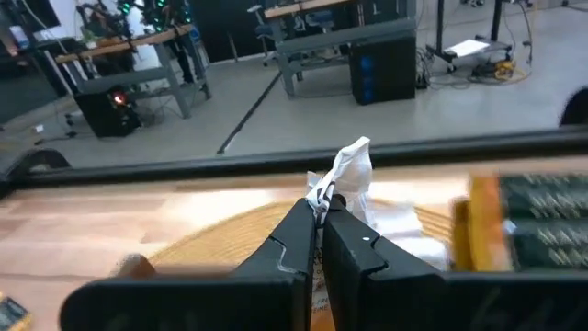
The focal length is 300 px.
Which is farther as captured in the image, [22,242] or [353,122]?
[353,122]

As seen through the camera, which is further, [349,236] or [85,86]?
[85,86]

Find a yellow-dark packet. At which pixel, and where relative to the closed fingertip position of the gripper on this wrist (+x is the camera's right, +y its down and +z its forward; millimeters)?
[532, 229], offset (76, 5, -2)

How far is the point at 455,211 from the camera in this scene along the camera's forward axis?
12.2cm

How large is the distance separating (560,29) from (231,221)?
3.934m

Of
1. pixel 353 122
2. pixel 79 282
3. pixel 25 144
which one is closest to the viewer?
pixel 79 282

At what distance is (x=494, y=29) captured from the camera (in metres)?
2.633

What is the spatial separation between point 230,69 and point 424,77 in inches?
112.58

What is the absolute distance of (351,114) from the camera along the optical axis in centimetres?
232.4

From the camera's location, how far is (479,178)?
12.0 centimetres

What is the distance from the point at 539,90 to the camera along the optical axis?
2.014 metres

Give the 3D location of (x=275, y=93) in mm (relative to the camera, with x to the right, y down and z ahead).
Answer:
(-188, -745, 3122)

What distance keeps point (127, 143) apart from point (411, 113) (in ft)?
8.020

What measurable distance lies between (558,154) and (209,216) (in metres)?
0.314

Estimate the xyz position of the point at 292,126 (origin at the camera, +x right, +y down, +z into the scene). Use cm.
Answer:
(-0.5, -29.8, 232.9)

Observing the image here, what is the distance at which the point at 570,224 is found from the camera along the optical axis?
0.345 feet

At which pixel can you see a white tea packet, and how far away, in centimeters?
(349, 175), 11.2 centimeters

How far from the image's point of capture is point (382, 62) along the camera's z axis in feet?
7.415

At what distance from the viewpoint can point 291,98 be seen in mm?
2863
